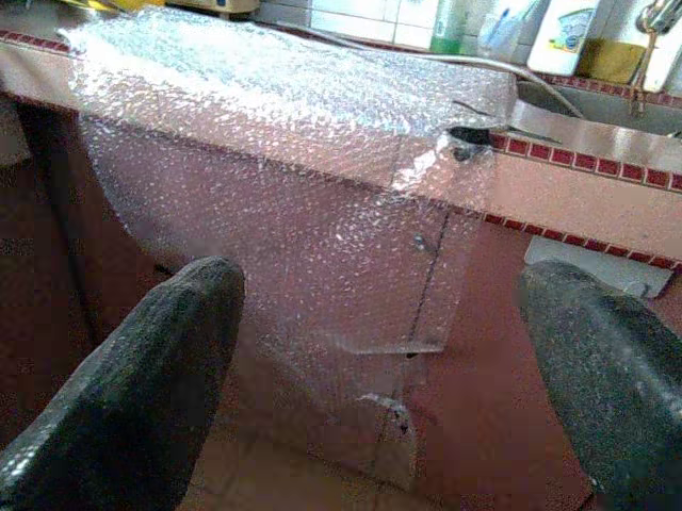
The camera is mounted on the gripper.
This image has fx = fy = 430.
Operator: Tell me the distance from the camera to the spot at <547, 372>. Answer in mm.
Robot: About 89 millimetres
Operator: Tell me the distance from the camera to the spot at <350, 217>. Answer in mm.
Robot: About 459 millimetres
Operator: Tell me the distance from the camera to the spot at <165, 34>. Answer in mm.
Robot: About 515 millimetres
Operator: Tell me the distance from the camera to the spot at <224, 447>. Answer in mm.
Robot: About 840 millimetres
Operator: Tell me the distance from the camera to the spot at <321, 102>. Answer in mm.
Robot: About 409 millimetres
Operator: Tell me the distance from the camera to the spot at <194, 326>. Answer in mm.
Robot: About 72 millimetres
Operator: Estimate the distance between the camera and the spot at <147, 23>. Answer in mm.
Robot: About 539 millimetres
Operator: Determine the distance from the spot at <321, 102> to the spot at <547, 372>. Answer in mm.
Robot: About 365 millimetres
